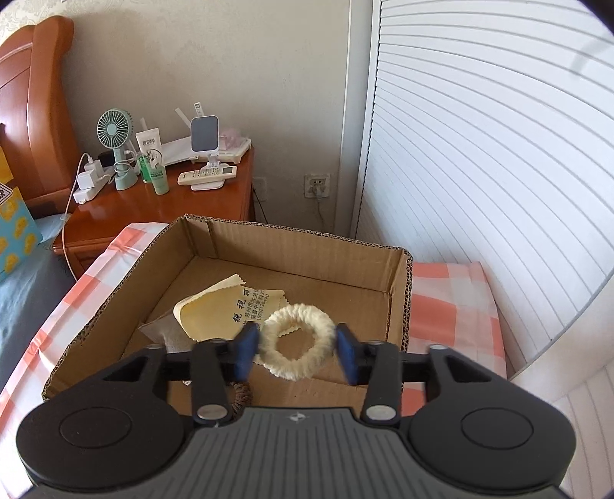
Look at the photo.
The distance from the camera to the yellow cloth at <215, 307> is 245 mm.
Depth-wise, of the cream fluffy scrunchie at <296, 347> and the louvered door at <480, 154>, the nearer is the cream fluffy scrunchie.
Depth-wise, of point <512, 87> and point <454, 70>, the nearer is point <512, 87>.
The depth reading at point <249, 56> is 619 mm.
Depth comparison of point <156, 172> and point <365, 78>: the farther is point <365, 78>.
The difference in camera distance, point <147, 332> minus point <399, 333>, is 33 mm.
